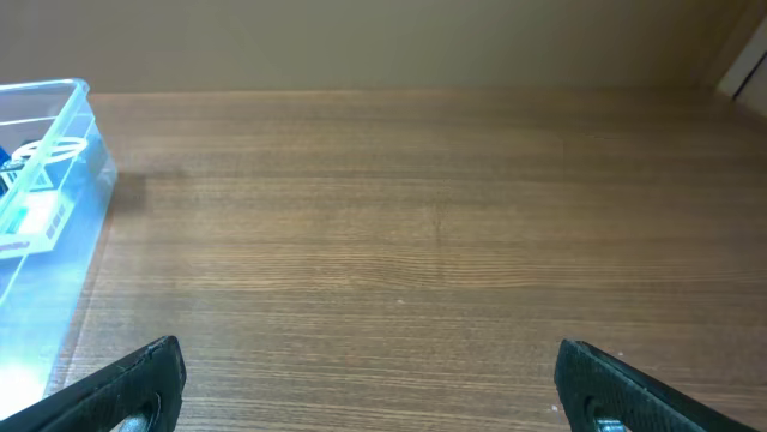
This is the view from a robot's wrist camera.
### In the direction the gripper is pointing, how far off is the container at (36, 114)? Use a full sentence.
The approach depth from the fingertips to the container at (36, 114) is about 29.6 centimetres.

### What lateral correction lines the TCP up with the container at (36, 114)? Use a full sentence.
Measured left/right from the fingertips, the container at (36, 114) sits 32.7 centimetres left.

